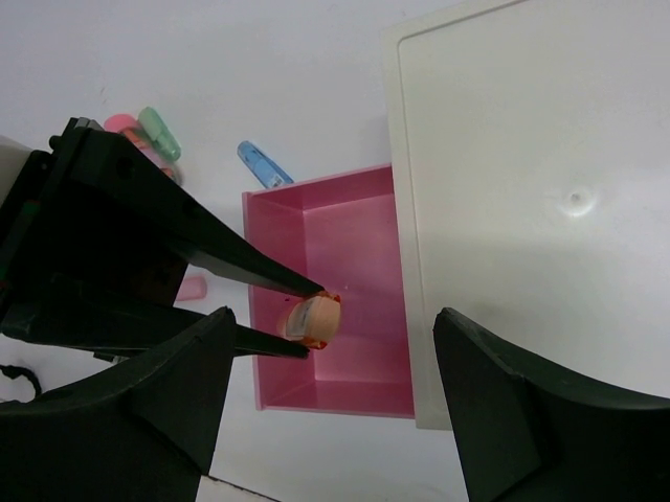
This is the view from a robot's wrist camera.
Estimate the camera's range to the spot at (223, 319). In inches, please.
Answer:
5.2
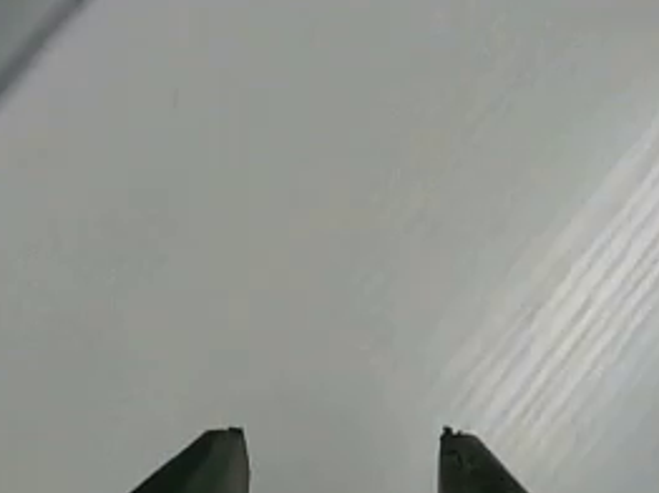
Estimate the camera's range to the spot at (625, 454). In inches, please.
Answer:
11.7
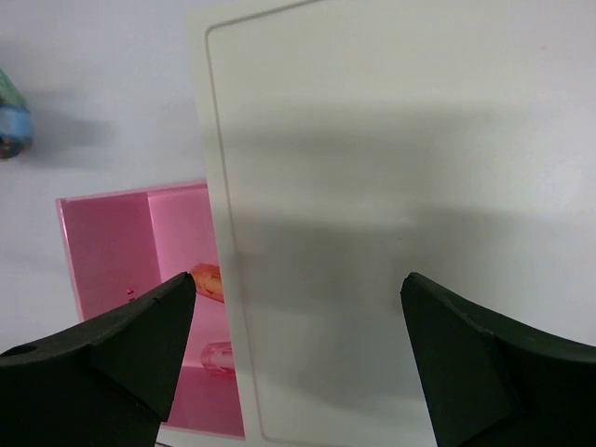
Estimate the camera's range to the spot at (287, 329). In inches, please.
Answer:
7.2
